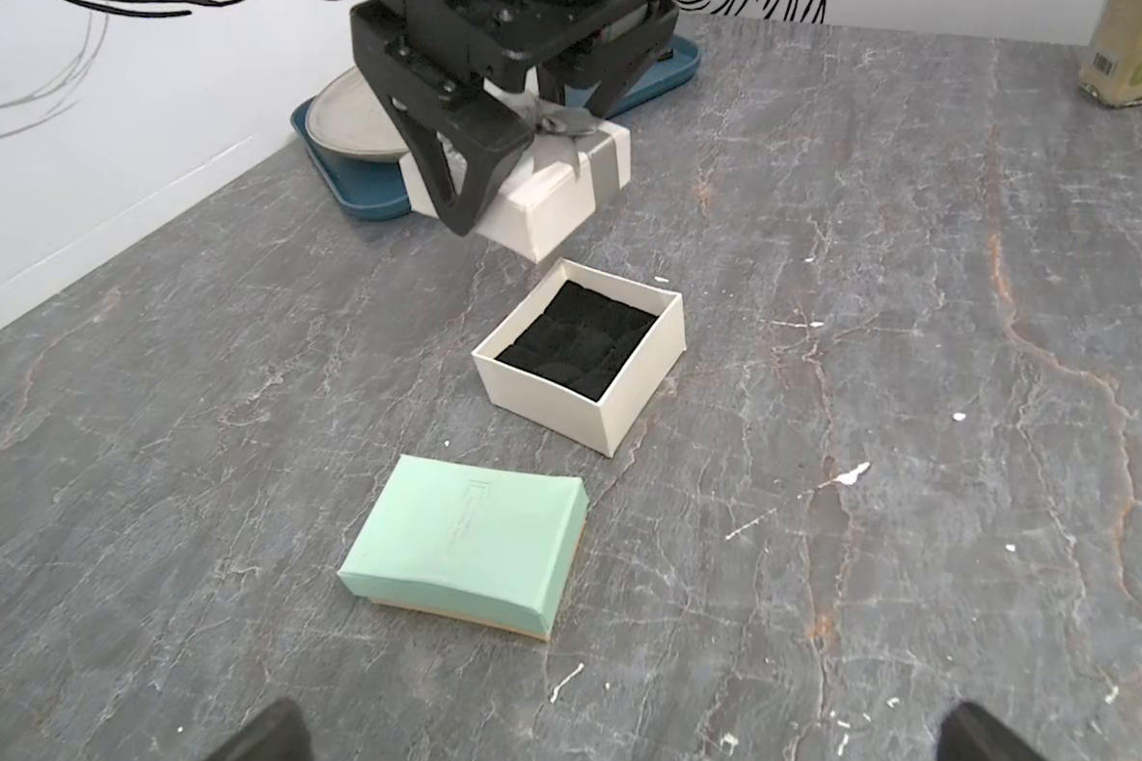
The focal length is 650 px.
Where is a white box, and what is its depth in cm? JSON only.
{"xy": [597, 423], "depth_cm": 28.2}
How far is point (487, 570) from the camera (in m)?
0.229
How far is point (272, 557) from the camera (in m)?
0.280
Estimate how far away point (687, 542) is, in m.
0.258
